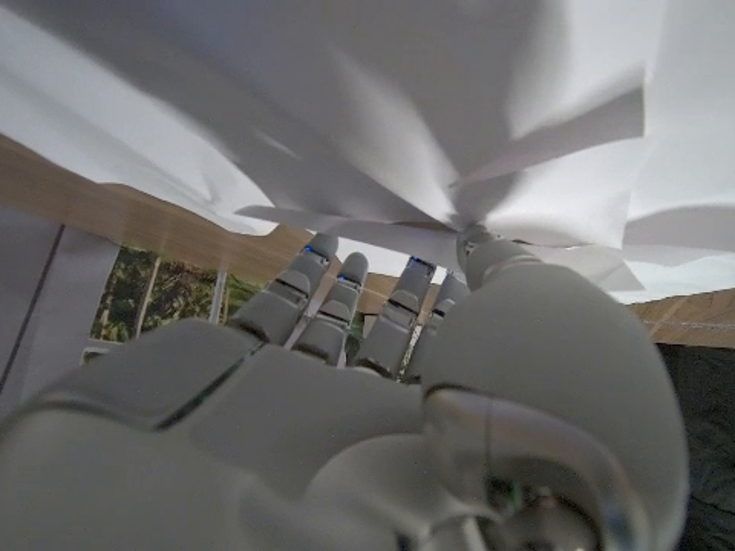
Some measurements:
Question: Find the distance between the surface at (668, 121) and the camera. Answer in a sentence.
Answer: From the viewpoint of this photo, the surface at (668, 121) is 8.4 cm away.

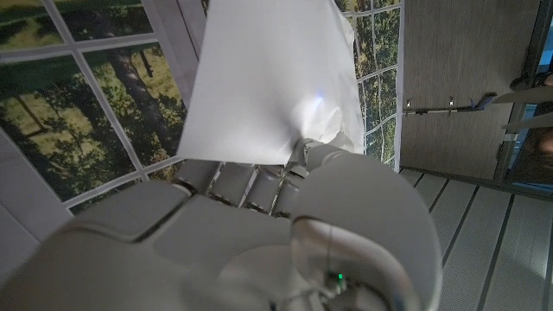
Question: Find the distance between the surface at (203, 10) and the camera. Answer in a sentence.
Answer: From the viewpoint of this photo, the surface at (203, 10) is 37.8 cm away.

